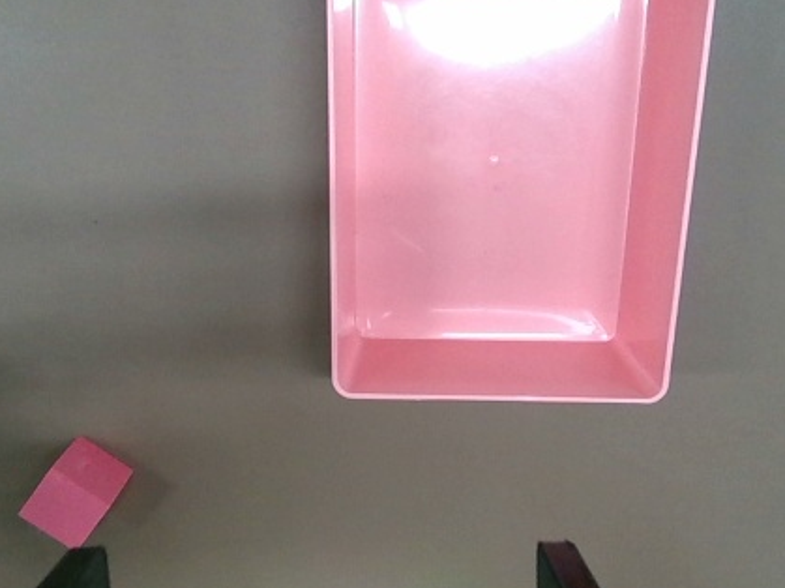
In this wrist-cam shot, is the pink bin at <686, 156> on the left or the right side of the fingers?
right
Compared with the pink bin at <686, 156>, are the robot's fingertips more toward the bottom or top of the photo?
bottom
